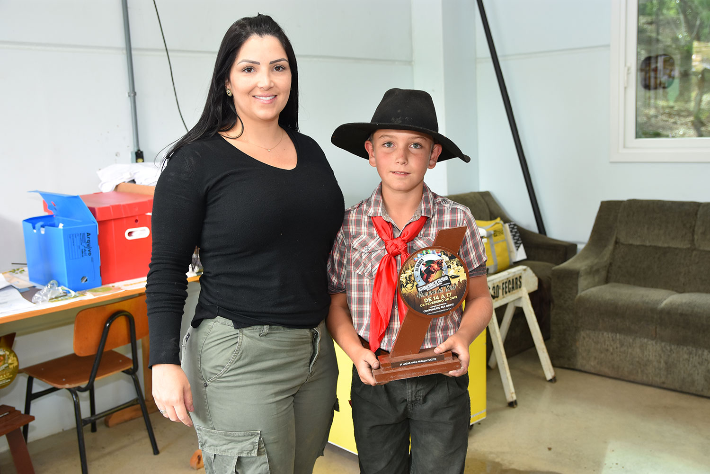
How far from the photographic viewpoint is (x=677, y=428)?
264 cm

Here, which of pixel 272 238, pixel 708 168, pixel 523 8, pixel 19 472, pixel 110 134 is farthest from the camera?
pixel 523 8

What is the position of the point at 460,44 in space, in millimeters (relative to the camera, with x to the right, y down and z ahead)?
(771, -1404, 4367)

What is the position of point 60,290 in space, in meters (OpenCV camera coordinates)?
(-1.12, 0.21, 2.28)

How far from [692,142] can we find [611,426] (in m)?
1.95

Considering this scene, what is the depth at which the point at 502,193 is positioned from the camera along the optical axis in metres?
4.55

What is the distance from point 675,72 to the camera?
12.3 ft

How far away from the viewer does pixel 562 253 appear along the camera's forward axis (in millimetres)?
3932

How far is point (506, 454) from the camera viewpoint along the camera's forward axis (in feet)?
8.17

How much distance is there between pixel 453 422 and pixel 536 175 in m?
3.32

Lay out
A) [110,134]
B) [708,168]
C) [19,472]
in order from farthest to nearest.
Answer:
[708,168]
[110,134]
[19,472]

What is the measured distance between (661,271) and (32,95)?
10.9ft

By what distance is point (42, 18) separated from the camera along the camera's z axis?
8.52 feet

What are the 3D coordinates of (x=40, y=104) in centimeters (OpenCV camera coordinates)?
(-138, -58, 264)

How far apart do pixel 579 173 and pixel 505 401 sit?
1891mm

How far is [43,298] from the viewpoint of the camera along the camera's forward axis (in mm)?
2229

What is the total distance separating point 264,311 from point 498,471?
158cm

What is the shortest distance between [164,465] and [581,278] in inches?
90.0

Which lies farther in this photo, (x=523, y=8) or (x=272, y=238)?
(x=523, y=8)

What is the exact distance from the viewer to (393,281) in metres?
1.30

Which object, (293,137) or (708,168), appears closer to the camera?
(293,137)

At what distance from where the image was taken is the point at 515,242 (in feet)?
12.9

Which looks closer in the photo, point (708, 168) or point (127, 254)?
point (127, 254)
